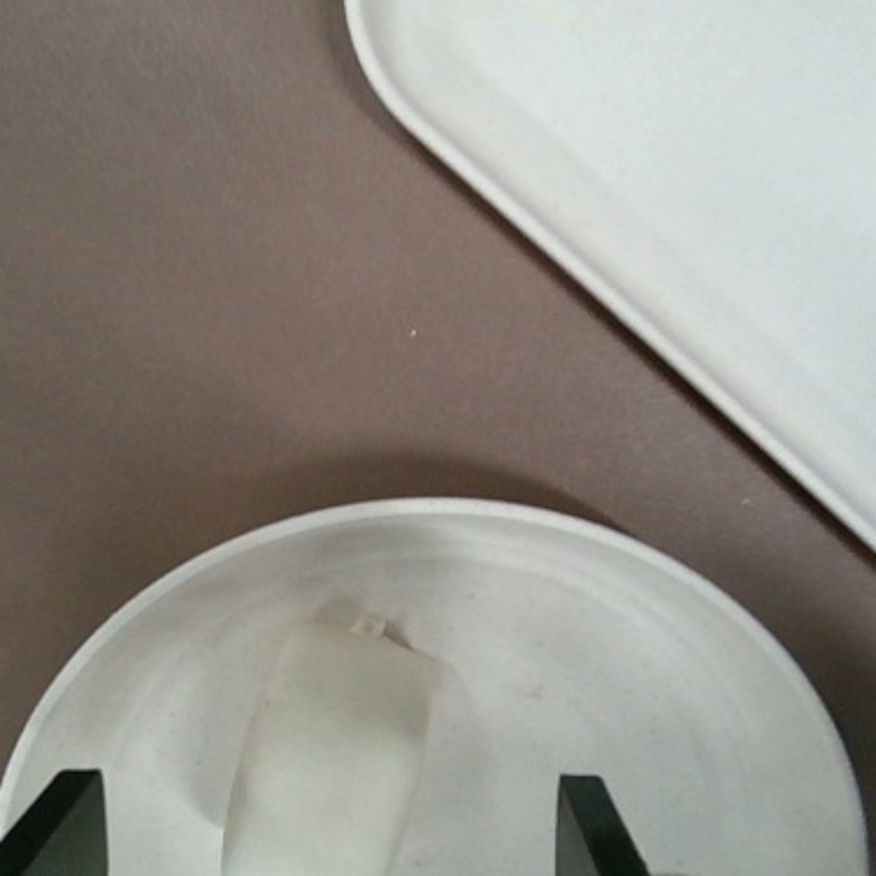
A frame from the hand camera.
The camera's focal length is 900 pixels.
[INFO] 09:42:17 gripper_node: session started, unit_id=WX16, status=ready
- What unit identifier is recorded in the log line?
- The recorded unit identifier is WX16.
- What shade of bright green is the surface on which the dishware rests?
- The surface is not green; it is brown.
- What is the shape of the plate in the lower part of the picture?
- The plate is round.
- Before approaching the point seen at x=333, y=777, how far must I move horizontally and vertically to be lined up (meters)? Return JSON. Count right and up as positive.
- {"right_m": 0.000, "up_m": 0.009}
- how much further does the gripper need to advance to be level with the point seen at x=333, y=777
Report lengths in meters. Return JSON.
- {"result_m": 0.007}
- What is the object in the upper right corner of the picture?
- A white tray
